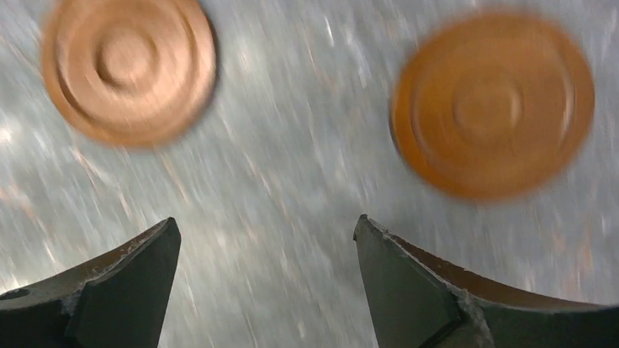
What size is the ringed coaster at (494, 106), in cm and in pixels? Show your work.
Physical size ≈ 10.9 cm
Edge pixels: (400, 152), (584, 60)
Size in the image = √((584 - 400)² + (152 - 60)²) = 206 px
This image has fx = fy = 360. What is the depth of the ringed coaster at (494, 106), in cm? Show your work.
Depth = focal length × physical size / size in the image = 360 × 10.9 / 206 = 19.0 cm
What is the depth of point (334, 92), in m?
0.220
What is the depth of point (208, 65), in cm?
21.7
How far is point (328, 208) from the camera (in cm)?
22.8
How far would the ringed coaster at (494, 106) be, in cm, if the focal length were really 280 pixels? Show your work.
Depth = focal length × physical size / size in the image = 280 × 10.9 / 206 = 14.8 cm
